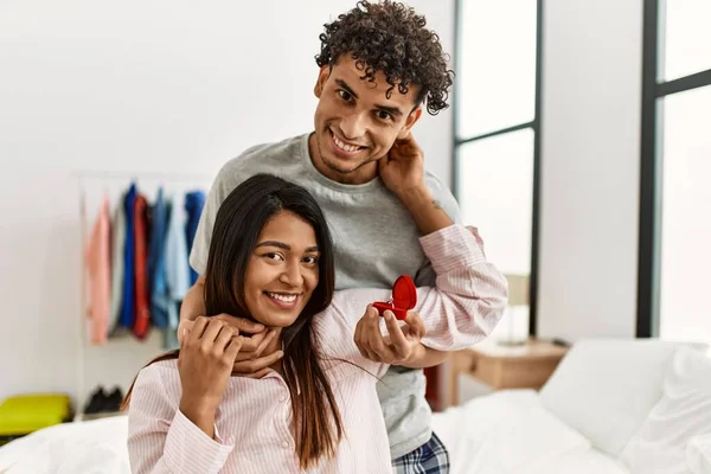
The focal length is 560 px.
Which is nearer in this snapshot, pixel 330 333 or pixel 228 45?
pixel 330 333

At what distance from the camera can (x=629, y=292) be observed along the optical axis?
246cm

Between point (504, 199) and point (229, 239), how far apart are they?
292cm

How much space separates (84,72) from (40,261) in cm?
113

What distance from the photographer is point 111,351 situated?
3336mm

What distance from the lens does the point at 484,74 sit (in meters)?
3.90

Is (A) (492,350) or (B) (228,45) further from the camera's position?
(B) (228,45)

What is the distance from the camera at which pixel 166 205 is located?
3.11 m

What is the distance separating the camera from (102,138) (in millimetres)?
3285

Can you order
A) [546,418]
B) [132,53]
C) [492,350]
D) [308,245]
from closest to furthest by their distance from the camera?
[308,245]
[546,418]
[492,350]
[132,53]

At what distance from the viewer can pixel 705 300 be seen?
2176mm

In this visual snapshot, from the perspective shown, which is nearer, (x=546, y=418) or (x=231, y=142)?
(x=546, y=418)

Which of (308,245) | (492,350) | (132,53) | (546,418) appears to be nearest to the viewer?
(308,245)

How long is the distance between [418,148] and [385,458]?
1.94 ft

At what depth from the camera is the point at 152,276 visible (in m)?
3.06

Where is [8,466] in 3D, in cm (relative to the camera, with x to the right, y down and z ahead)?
(-109, 72, 174)

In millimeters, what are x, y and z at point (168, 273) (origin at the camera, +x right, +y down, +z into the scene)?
(-1019, 197, 3033)

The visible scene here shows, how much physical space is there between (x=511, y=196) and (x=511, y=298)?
837 mm

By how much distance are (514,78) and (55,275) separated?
3014 millimetres

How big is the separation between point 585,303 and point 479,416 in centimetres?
90

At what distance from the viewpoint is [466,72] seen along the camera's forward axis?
411cm

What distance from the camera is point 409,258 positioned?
3.63 ft

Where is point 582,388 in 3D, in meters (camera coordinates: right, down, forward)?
(0.89, 0.59, 2.18)
